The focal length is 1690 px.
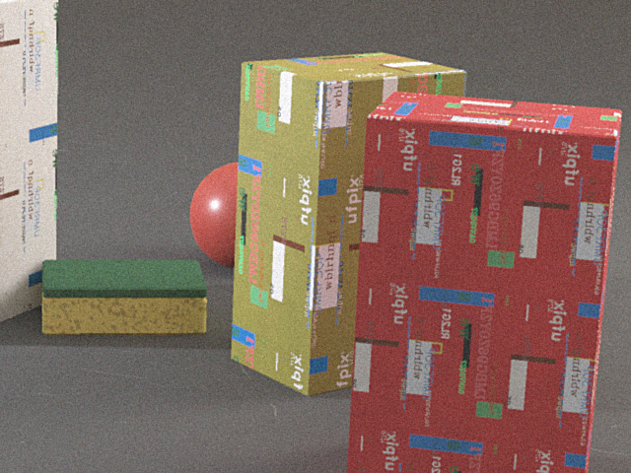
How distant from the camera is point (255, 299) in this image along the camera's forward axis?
0.847 m

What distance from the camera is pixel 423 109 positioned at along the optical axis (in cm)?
68.8

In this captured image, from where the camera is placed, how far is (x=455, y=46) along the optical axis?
204.0 centimetres

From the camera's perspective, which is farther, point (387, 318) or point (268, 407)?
point (268, 407)

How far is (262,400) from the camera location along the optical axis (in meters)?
0.815

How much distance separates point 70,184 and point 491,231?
621 millimetres

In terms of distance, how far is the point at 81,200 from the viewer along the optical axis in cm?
119.2

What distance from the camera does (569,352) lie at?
675 millimetres

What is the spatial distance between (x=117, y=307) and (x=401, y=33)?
1288 mm

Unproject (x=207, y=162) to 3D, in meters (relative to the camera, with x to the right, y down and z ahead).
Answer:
(-0.085, -0.059, 1.336)

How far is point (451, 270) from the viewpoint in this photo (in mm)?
677

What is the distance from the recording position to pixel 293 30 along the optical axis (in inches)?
83.40

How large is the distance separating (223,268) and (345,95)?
26.9 cm

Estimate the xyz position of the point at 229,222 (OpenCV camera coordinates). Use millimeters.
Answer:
(-51, -8, 1002)

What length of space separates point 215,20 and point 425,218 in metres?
1.535

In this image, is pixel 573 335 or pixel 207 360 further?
pixel 207 360

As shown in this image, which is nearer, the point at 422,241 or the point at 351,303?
the point at 422,241
